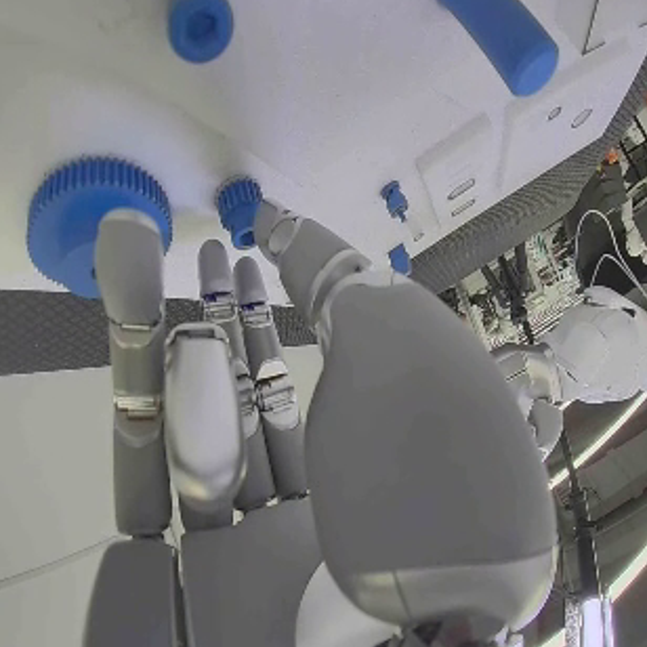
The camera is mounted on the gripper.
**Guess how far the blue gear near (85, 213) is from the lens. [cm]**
It's about 7.4 centimeters away.

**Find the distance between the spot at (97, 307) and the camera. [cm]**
Somewhere near 15.1 centimeters.

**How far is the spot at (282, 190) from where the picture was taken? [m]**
The camera is 0.140 meters from the spot at (282, 190).

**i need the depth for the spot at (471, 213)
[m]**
Depth: 0.269 meters.

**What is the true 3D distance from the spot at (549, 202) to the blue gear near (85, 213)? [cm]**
~56.6 centimeters

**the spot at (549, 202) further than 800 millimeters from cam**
No

